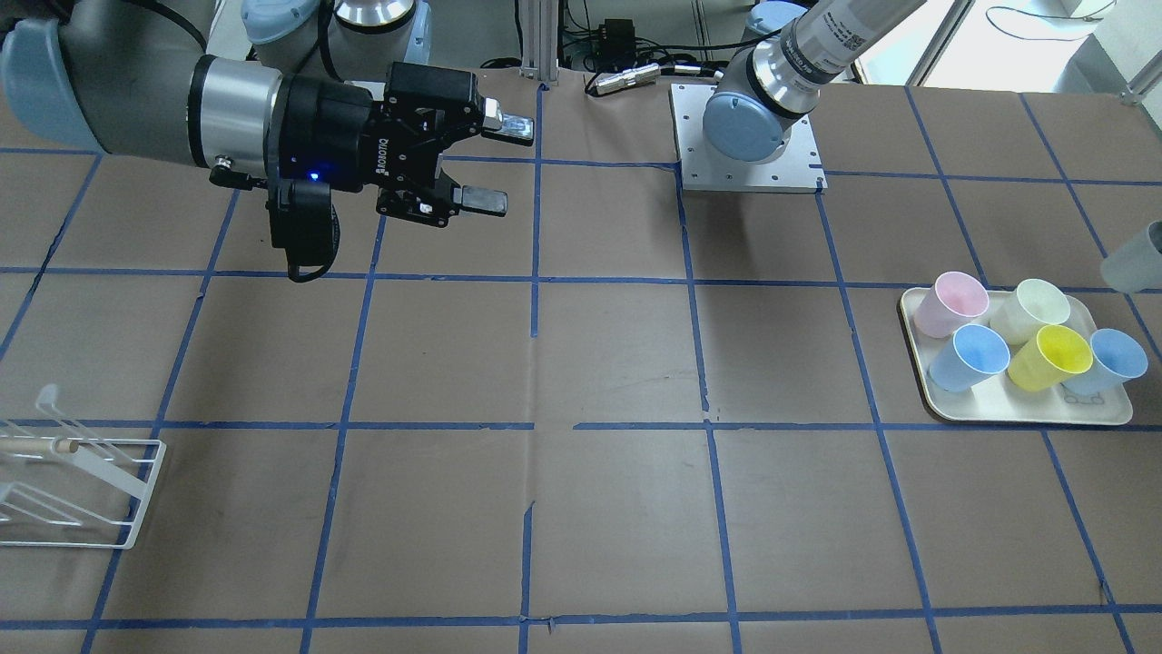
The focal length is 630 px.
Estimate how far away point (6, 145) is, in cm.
104.6
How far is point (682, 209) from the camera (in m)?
1.049
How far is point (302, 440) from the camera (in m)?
0.829
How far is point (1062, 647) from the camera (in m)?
0.745
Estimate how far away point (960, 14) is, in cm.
174.8
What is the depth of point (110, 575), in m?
0.738
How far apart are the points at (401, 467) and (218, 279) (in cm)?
41.8
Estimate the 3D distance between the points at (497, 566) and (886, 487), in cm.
51.4
